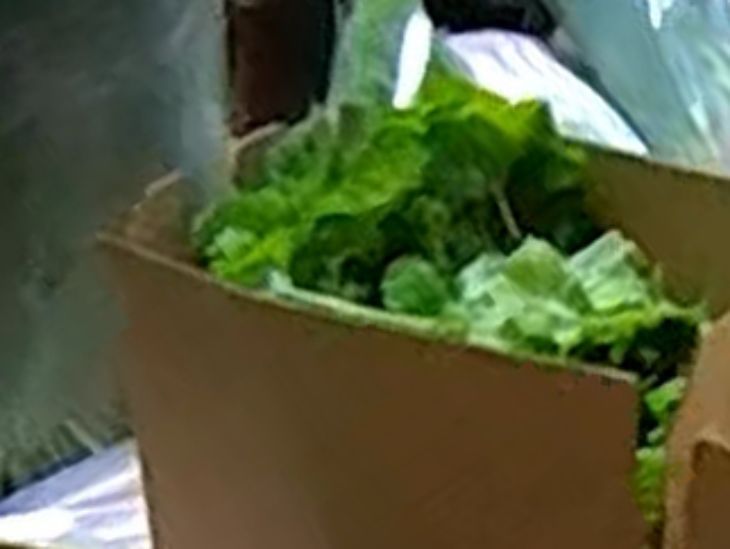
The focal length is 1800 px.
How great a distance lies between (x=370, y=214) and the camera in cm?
72.9

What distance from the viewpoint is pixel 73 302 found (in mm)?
1093

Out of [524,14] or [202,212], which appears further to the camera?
[524,14]

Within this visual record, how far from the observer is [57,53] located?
1.147 m

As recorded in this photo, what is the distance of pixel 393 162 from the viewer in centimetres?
72.9

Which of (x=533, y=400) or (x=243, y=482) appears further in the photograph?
(x=243, y=482)

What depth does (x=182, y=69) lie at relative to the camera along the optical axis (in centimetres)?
120.5

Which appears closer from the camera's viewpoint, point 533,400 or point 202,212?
point 533,400

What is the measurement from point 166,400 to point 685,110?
2.808 feet

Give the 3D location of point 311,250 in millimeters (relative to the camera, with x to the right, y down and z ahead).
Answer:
(-21, -9, 722)

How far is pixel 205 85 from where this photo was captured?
1.237 metres

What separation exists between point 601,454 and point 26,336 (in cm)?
57.1

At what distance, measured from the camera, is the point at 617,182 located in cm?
77.0

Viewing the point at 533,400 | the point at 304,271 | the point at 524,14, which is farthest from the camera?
the point at 524,14

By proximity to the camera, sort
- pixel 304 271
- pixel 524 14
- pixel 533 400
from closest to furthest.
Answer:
pixel 533 400 < pixel 304 271 < pixel 524 14

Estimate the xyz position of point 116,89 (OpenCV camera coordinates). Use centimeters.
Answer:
(-15.9, -11.9, 119.5)

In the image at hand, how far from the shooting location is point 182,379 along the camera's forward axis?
72.7 cm

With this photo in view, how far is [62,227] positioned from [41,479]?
212mm

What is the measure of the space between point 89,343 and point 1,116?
17.5cm

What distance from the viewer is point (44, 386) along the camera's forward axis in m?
1.130

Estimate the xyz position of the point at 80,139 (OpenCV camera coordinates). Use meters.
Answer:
(-0.188, -0.089, 1.227)
